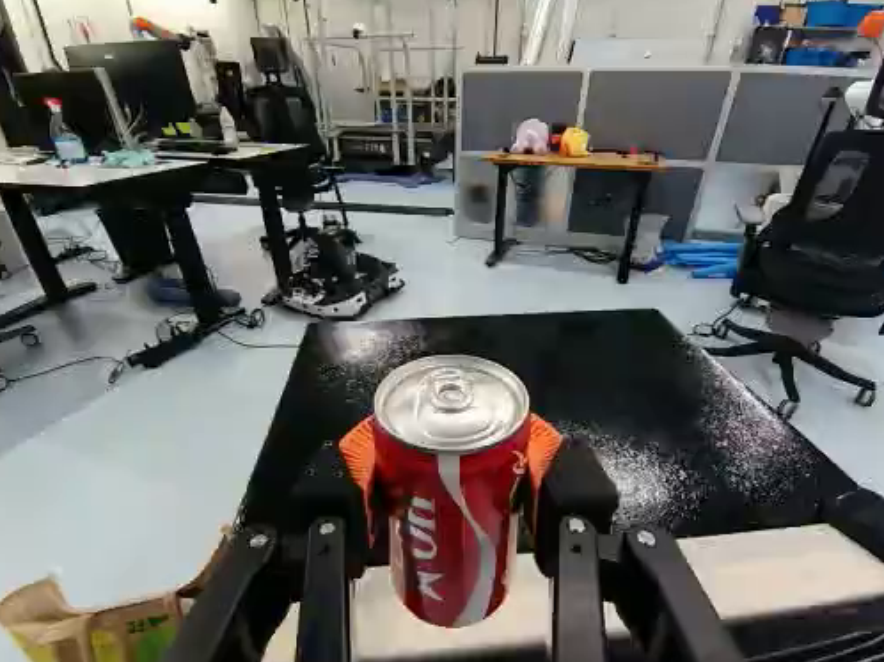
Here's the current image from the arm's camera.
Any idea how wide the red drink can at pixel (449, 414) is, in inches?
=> approximately 1.8 in
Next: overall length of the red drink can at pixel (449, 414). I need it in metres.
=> approximately 0.118 m
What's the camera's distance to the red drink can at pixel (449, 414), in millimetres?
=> approximately 152 mm
